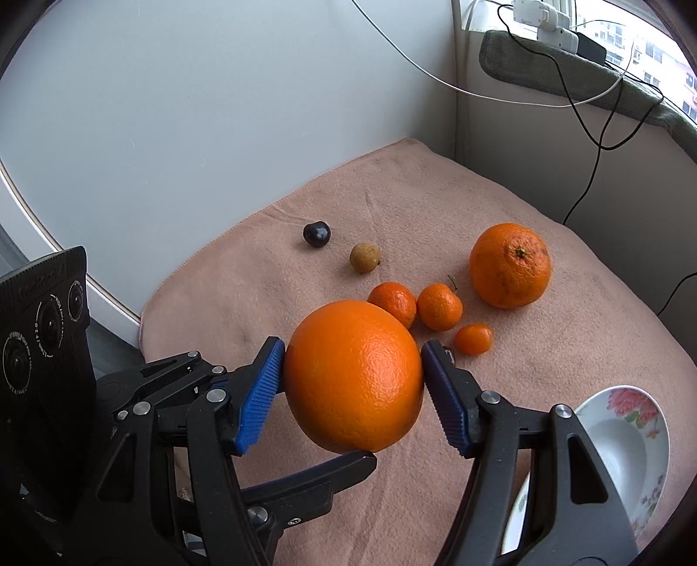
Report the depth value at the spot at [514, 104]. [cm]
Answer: The spot at [514, 104] sits about 29.9 centimetres away.
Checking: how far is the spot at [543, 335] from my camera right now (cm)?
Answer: Maybe 17.9 centimetres.
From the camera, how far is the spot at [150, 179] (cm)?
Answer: Its depth is about 20.4 centimetres.
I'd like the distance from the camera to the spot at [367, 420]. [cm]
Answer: Somewhere near 8.5 centimetres.
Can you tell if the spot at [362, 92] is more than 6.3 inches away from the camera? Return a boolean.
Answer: true
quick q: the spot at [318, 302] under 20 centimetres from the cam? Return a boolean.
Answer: false
